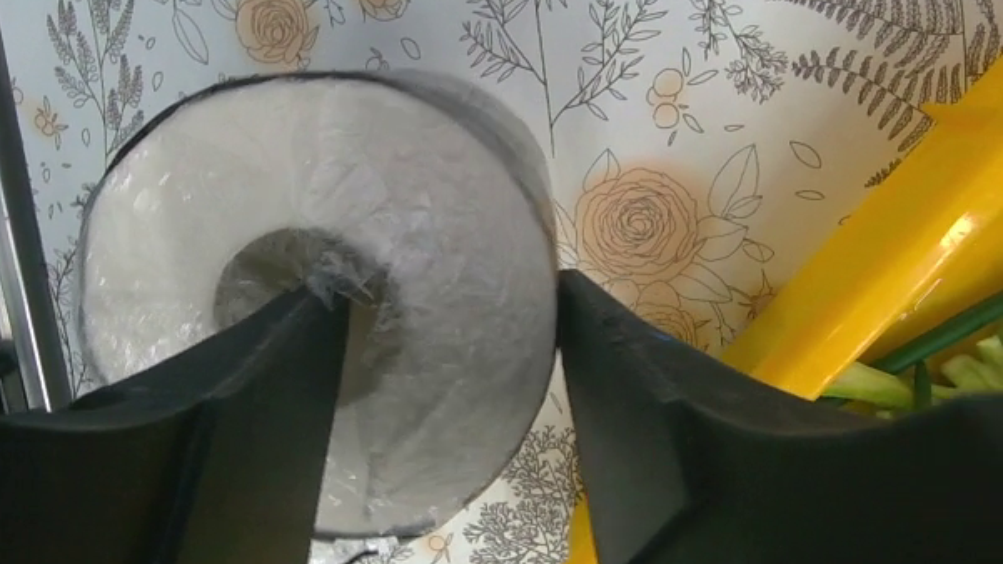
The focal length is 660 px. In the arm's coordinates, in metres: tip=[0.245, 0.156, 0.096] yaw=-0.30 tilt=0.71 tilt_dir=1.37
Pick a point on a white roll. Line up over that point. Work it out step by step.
White roll: at (404, 182)
Spot straight below the gripper: (449, 283)
Gap right in the picture ≈ -0.006 m
Gap up in the picture ≈ 0.026 m
Picture right, in the arm's axes = (cos(yaw), sin(yaw)) = (cos(-0.30), sin(-0.30)) = (0.955, -0.296)
Picture up, in the arm's axes = (-sin(yaw), cos(yaw)) = (0.296, 0.955)
Move = gap right × picture right + gap up × picture up = -0.006 × (0.955, -0.296) + 0.026 × (0.296, 0.955) = (0.002, 0.027) m
New position = tip + move = (0.245, 0.156) + (0.002, 0.027) = (0.247, 0.183) m
Distance to move = √(0.002² + 0.027²) = 0.027 m
Lined up before the move (within 0.02 m)? 0.027 ≥ 0.02, so no
